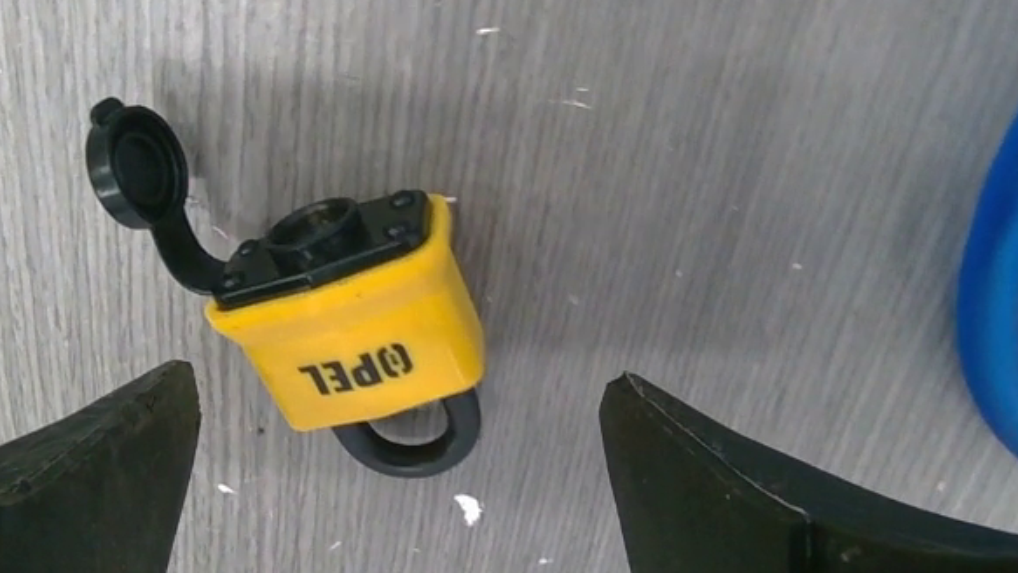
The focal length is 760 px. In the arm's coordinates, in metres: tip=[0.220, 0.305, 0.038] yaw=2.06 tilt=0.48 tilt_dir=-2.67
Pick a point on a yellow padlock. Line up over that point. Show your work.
Yellow padlock: pixel (344, 310)
Where the gripper would land: (397, 384)
Gap right in the image ≈ -0.010 m
Gap up in the image ≈ 0.018 m
Image right, in the arm's axes = (cos(yaw), sin(yaw)) = (cos(2.06), sin(2.06)) = (-0.470, 0.883)
Image up, in the arm's axes = (-sin(yaw), cos(yaw)) = (-0.883, -0.470)
Move = gap right × image right + gap up × image up = -0.010 × (-0.470, 0.883) + 0.018 × (-0.883, -0.470) = (-0.011, -0.017) m
Target = tip + move = (0.220, 0.305) + (-0.011, -0.017) = (0.209, 0.288) m
Length of the move = √((-0.011)² + (-0.017)²) = 0.02025 m
Already lined up (within 0.02 m)? 0.02025 ≥ 0.02, so no
